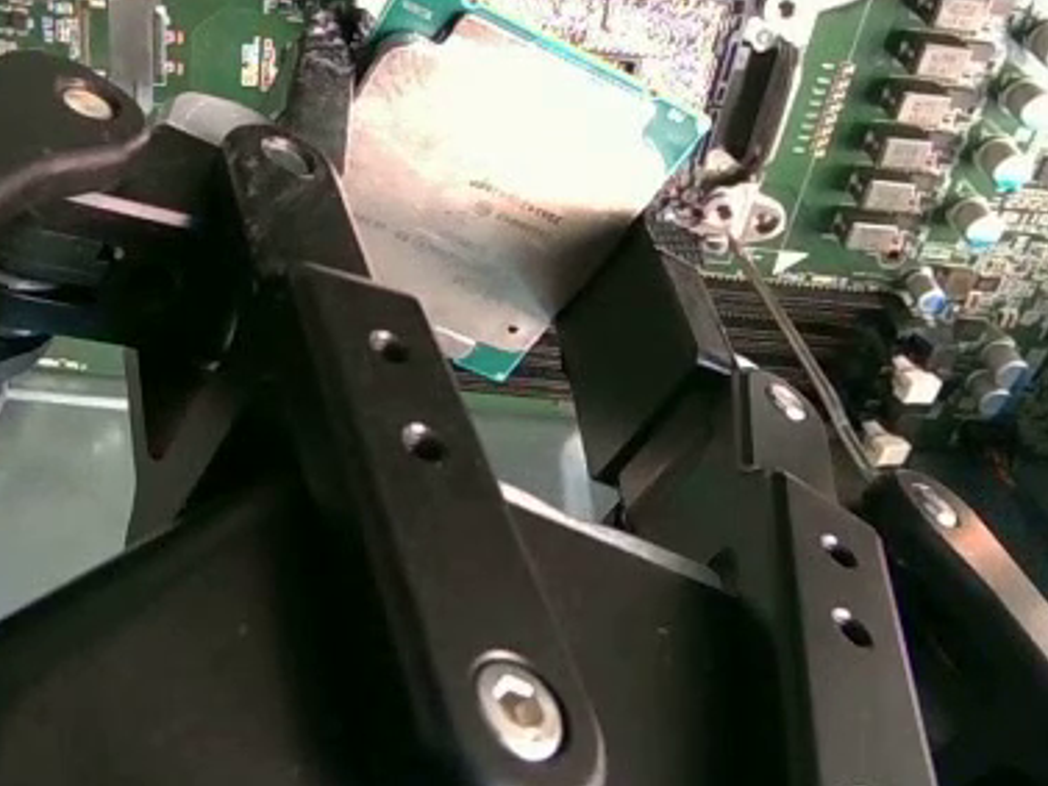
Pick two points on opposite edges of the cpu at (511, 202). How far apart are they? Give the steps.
Actual span ≈ 4.0 cm
Endpoints: (348, 119), (605, 251)
Span in pixels = sqrt((605 - 348)^2 + (251 - 119)^2) = 289 px
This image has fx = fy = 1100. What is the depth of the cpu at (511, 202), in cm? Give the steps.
Distance = focal length * actual span / span in pixels = 1100 * 4.0 / 289 = 15.2 cm
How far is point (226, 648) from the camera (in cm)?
6.7
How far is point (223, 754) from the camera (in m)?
0.061
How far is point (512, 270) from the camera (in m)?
0.150
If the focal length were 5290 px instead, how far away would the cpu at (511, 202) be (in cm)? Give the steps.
Distance = focal length * actual span / span in pixels = 5290 * 4.0 / 289 = 73.2 cm
